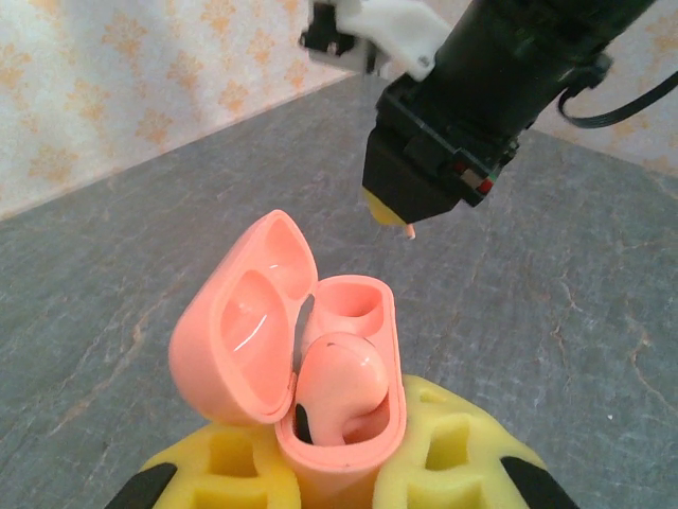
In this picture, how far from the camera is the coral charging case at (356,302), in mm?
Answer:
105 mm, roughly.
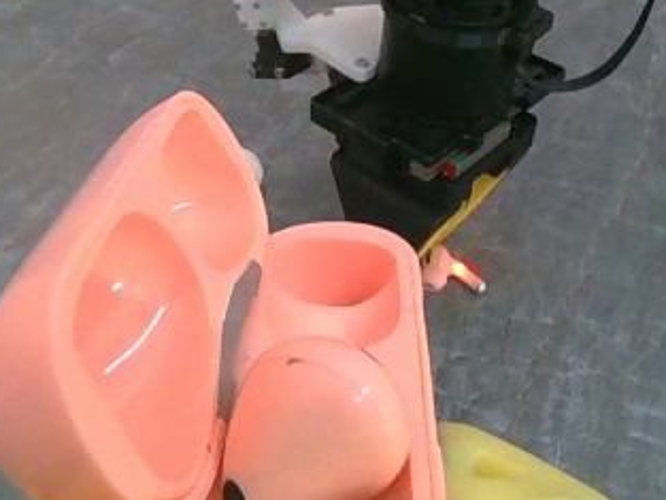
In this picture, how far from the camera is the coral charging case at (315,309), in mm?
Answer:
99 mm, roughly.
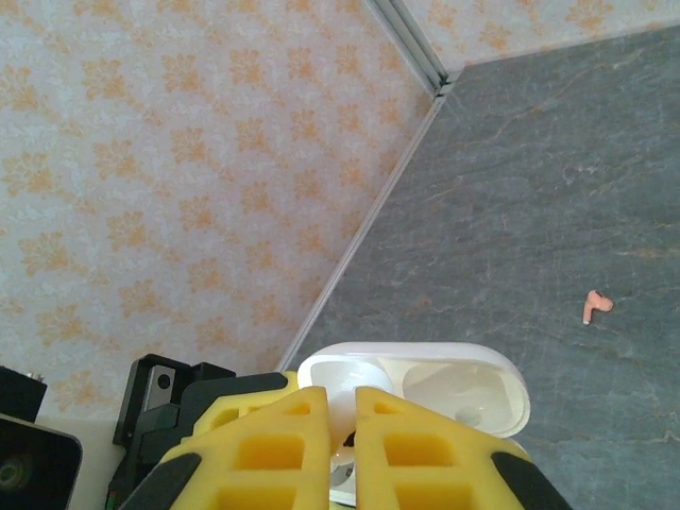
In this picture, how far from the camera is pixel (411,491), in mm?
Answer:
56 mm, roughly.
